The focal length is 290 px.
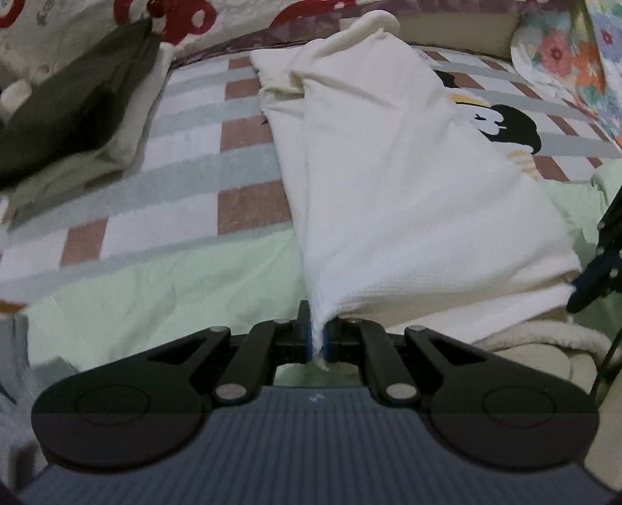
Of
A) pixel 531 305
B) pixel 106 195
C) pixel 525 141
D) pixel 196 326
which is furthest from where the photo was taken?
pixel 525 141

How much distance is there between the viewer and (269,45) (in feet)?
1.764

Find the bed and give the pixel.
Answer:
[186, 163]

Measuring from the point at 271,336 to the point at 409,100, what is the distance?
1.116 feet

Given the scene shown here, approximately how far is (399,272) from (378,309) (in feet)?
0.069

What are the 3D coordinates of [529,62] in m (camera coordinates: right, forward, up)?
(0.612, 0.537, 0.511)

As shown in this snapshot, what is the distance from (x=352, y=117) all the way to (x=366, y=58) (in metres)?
0.174

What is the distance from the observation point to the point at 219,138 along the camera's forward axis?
33.7cm

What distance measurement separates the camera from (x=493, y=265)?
144 millimetres

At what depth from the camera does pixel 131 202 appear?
0.924 feet

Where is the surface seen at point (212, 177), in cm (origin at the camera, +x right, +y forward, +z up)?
(-10.9, 29.8, 7.0)

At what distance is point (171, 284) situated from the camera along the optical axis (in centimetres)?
20.2

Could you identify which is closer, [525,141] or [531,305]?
[531,305]

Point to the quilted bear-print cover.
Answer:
(78, 23)

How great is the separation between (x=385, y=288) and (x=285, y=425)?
9.2 cm

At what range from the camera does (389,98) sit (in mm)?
331

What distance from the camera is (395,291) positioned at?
5.22 inches

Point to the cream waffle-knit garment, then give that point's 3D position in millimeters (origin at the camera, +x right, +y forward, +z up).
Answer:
[408,186], at (72, 212, 42)

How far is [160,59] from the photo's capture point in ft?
1.396

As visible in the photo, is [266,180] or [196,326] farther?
[266,180]
